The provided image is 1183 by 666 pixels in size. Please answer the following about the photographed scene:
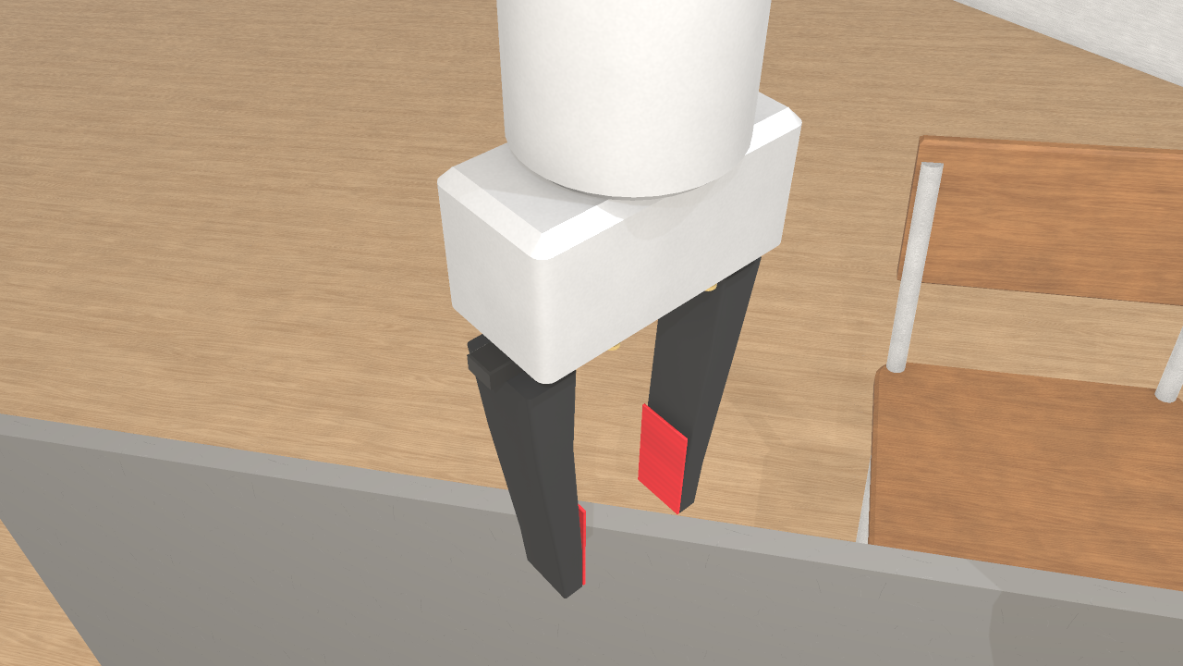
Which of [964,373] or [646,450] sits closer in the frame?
[646,450]

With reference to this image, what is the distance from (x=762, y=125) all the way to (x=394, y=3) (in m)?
4.168

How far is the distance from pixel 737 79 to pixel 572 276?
0.052 m

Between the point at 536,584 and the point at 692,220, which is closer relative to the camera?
the point at 692,220

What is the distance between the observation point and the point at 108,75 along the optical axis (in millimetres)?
3699

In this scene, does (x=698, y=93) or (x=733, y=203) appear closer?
(x=698, y=93)

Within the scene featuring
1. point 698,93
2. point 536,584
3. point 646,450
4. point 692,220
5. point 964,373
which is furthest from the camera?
point 964,373

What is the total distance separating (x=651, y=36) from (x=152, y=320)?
2577mm

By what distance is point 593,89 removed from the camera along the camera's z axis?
0.188 meters

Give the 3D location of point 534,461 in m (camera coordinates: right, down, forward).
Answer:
(-0.015, 0.033, 0.254)

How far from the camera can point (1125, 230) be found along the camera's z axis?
1.283 m

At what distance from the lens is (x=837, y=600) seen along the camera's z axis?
628 mm

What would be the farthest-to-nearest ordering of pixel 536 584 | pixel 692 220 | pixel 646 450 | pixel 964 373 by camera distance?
1. pixel 964 373
2. pixel 536 584
3. pixel 646 450
4. pixel 692 220

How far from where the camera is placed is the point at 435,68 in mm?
3560

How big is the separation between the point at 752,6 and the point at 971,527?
1.223m

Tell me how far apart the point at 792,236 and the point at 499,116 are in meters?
1.150

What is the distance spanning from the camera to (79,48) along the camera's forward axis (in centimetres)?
392.0

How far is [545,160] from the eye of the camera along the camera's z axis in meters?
0.205

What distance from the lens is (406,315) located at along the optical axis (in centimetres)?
244.5

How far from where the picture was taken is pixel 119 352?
2.402m

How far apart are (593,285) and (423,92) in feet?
11.029

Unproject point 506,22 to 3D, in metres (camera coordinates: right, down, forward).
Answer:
(-0.017, -0.061, 0.194)

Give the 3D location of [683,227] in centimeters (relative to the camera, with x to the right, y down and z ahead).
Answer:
(2.1, -2.4, 22.6)
